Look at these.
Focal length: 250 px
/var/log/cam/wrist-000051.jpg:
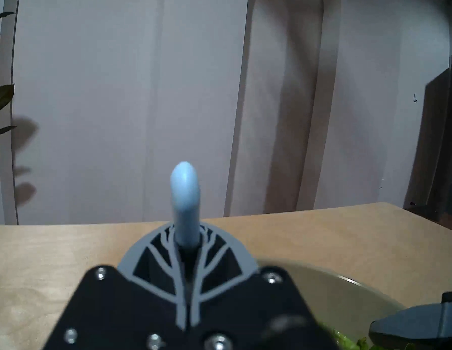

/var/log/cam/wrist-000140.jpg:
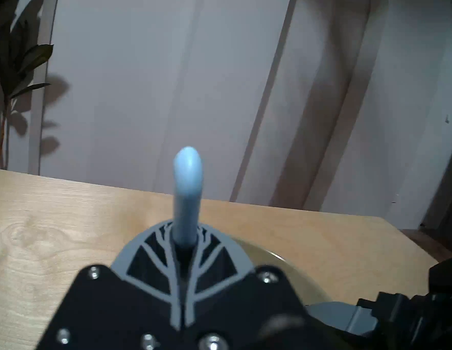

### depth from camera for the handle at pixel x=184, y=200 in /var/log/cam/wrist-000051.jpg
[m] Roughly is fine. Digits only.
0.1

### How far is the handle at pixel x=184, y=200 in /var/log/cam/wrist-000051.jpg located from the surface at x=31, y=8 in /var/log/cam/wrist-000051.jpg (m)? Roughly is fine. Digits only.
1.6

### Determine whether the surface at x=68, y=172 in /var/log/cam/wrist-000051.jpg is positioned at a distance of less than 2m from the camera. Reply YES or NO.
YES

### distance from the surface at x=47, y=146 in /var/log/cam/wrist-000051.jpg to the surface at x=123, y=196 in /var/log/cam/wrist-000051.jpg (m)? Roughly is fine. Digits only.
0.5

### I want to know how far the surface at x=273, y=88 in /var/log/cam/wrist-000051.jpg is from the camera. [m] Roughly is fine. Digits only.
1.8

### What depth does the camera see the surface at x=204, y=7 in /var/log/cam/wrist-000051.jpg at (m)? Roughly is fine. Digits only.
1.2

